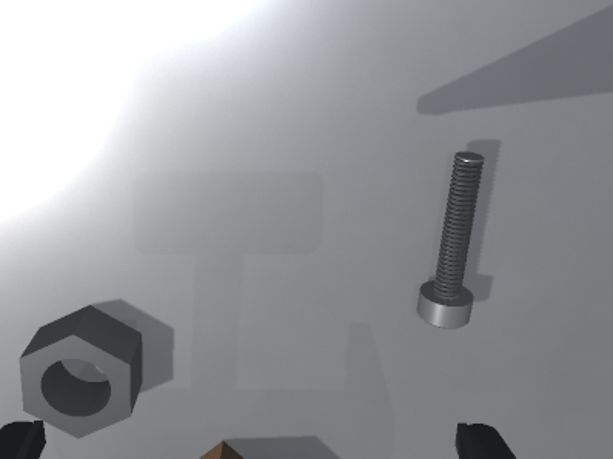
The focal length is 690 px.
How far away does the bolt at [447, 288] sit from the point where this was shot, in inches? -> 9.6 inches
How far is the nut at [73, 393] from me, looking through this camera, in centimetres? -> 26.6 centimetres
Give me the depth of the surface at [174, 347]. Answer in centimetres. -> 26.9 centimetres
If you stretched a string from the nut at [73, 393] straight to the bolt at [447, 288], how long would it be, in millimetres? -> 145 millimetres
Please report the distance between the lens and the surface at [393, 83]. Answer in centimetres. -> 22.8 centimetres
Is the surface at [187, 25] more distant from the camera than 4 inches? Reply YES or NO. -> YES
